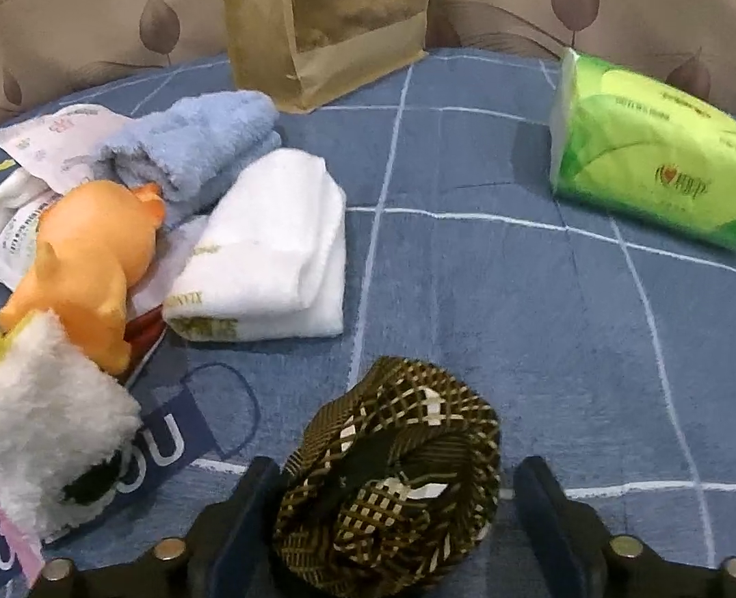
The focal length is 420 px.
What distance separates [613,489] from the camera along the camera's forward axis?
10.9 cm

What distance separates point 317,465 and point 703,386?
154 mm

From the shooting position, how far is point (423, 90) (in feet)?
0.956

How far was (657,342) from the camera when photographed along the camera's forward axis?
146mm

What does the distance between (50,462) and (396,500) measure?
0.306 feet

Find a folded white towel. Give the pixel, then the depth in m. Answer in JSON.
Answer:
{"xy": [272, 252], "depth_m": 0.144}

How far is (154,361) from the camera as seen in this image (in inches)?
5.94

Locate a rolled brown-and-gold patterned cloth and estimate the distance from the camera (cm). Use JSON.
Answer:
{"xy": [391, 481], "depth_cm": 9.6}

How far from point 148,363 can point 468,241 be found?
14.5 centimetres

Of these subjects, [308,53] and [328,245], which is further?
[308,53]

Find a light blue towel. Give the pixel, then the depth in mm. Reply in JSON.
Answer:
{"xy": [196, 138], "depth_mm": 173}

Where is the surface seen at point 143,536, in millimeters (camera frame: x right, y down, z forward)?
(-76, 74, 108)

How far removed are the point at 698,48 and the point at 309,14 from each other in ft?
1.292

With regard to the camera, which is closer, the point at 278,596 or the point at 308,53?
the point at 278,596

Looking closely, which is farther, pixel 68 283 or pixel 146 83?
pixel 146 83

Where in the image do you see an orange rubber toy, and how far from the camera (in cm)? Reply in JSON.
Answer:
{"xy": [88, 261], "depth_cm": 11.3}

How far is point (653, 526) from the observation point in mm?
98

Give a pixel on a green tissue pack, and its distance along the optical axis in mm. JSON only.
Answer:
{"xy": [661, 152], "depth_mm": 159}

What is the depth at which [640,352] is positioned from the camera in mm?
143

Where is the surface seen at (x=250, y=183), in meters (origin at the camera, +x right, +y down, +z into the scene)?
(-0.048, -0.048, 0.163)

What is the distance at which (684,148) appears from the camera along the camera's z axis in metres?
0.152

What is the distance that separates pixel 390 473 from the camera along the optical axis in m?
0.097
